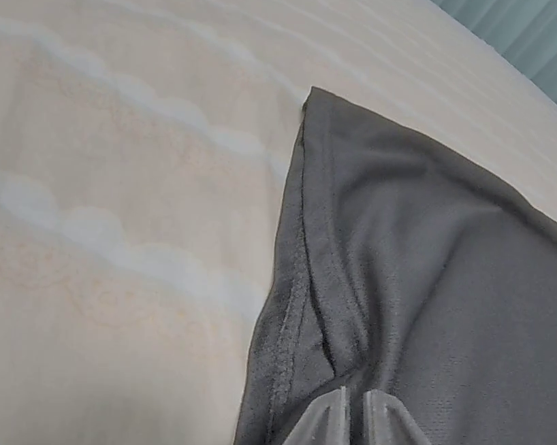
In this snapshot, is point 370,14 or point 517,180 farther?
point 370,14

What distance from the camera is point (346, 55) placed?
0.305 m

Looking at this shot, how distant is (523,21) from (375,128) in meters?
1.641

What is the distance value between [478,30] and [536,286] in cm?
160.5

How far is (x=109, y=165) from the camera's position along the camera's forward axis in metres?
0.137

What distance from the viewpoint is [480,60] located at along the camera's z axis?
681 mm

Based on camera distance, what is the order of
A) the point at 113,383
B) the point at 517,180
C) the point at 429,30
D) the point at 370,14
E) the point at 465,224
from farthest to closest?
the point at 429,30 > the point at 370,14 > the point at 517,180 > the point at 465,224 > the point at 113,383

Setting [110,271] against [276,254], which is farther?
[276,254]

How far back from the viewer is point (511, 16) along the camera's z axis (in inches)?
47.32

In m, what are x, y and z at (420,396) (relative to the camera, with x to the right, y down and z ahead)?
(0.054, 0.070, 0.124)

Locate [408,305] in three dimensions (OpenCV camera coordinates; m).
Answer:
(0.059, 0.039, 0.152)

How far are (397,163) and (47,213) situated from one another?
0.611ft

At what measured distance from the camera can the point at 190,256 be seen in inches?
5.12

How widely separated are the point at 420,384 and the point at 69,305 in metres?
0.130

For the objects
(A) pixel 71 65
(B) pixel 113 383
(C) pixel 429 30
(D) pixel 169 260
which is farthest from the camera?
(C) pixel 429 30

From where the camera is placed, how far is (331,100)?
0.712 ft

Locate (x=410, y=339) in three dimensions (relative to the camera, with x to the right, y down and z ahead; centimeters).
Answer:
(5.6, 5.2, 14.2)

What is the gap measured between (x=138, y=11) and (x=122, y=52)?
2.24 inches

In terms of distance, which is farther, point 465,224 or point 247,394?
point 465,224

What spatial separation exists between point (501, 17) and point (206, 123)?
5.548 ft

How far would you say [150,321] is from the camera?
111mm

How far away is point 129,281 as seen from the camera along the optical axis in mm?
115

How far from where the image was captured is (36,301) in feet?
0.323
